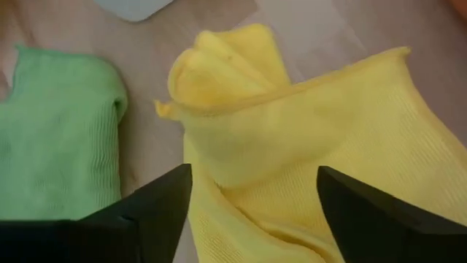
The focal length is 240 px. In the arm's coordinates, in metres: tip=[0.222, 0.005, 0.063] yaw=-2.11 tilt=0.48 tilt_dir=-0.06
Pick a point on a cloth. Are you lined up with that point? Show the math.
Cloth: pixel (62, 109)
Going straight down, the gripper lands at: (267, 166)
Error right in the image ≈ -0.159 m
Error up in the image ≈ 0.041 m
Image right, in the arm's axes = (cos(yaw), sin(yaw)) = (cos(-2.11), sin(-2.11)) = (-0.513, -0.858)
Image up, in the arm's axes = (-sin(yaw), cos(yaw)) = (0.858, -0.513)
Move = error right × image right + error up × image up = -0.159 × (-0.513, -0.858) + 0.041 × (0.858, -0.513) = (0.117, 0.115) m
Target = tip + move = (0.222, 0.005) + (0.117, 0.115) = (0.339, 0.120) m
Distance to move = √(0.117² + 0.115²) = 0.164 m
Lined up (within 0.02 m)? 0.164 ≥ 0.02, so no
